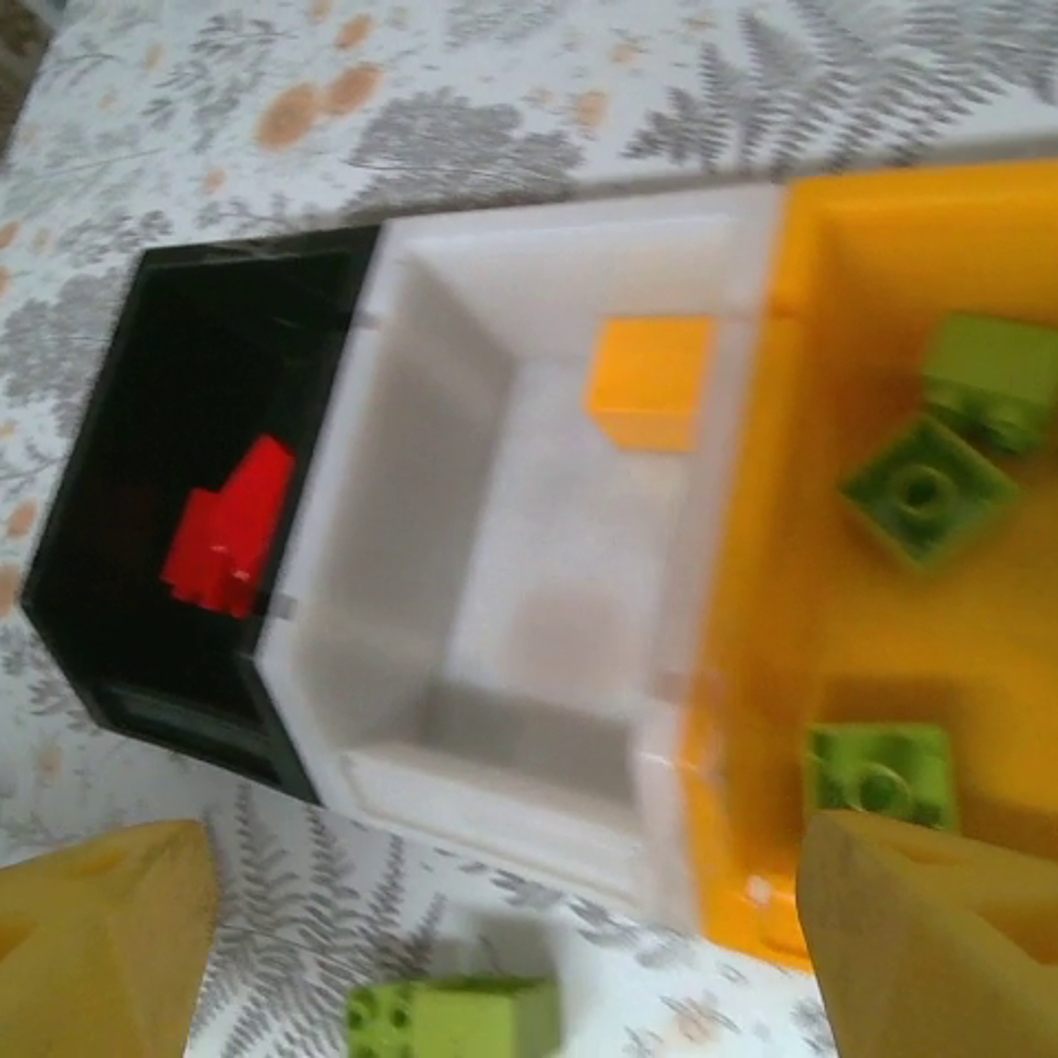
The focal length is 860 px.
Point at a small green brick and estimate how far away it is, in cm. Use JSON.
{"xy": [926, 494], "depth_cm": 22.5}
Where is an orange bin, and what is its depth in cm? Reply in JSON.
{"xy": [990, 649], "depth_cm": 22.2}
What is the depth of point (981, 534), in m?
0.229
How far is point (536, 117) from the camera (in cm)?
36.0
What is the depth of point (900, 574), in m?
0.236
